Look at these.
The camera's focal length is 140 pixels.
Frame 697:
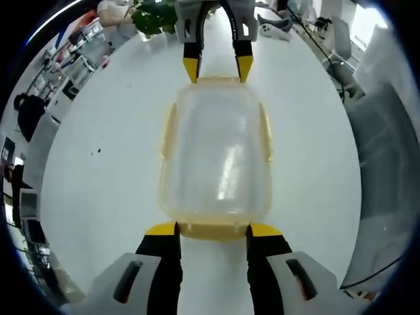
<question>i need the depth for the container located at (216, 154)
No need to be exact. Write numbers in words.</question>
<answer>Two hundred three millimetres.</answer>
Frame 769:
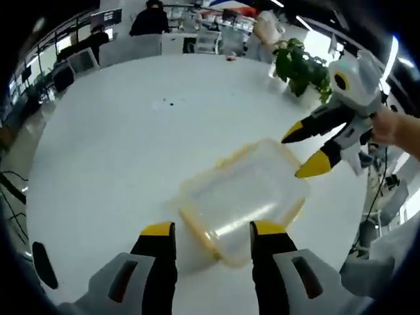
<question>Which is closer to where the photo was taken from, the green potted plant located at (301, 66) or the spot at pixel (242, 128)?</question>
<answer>The spot at pixel (242, 128).</answer>
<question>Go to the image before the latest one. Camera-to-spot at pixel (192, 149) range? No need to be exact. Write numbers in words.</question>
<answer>Two hundred twelve millimetres.</answer>
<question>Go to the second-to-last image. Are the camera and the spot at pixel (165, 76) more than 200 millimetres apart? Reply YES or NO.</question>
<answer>YES.</answer>
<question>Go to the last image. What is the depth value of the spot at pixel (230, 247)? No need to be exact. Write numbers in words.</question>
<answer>One hundred sixty-nine millimetres.</answer>
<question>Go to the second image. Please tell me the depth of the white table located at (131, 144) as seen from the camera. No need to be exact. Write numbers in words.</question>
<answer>Two hundred thirty-nine millimetres.</answer>
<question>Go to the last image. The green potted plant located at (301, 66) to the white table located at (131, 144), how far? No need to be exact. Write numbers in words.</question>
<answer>Six hundred twenty-eight millimetres.</answer>
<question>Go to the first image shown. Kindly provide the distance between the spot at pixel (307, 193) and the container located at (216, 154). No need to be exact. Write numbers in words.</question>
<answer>One hundred fifty-six millimetres.</answer>
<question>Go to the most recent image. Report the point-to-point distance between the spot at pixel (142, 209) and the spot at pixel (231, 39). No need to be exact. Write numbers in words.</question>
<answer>Two thousand six hundred seven millimetres.</answer>
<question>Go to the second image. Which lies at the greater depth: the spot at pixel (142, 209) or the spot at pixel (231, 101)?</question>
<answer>The spot at pixel (231, 101).</answer>
